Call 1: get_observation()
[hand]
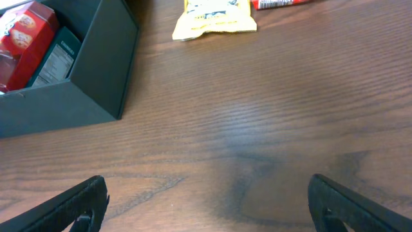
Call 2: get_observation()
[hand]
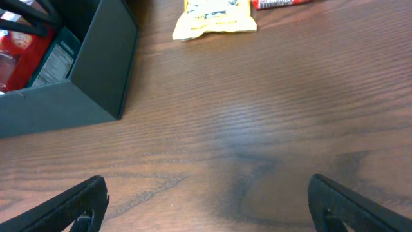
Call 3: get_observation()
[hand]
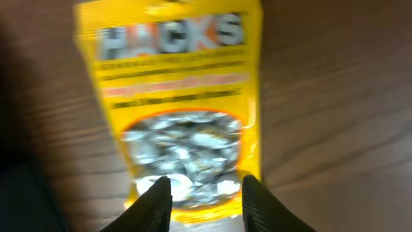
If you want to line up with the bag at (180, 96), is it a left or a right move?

Left.

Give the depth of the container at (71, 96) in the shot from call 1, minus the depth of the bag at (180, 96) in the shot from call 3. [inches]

3.2 inches.

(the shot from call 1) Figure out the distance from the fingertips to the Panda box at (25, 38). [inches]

12.8 inches.

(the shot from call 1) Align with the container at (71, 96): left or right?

Left.

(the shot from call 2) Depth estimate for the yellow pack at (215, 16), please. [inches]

10.8 inches.

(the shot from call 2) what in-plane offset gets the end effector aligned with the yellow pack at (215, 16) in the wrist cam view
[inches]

Right 0.5 inches and up 2.9 inches.

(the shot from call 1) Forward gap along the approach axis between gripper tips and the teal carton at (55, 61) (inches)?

9.2 inches.

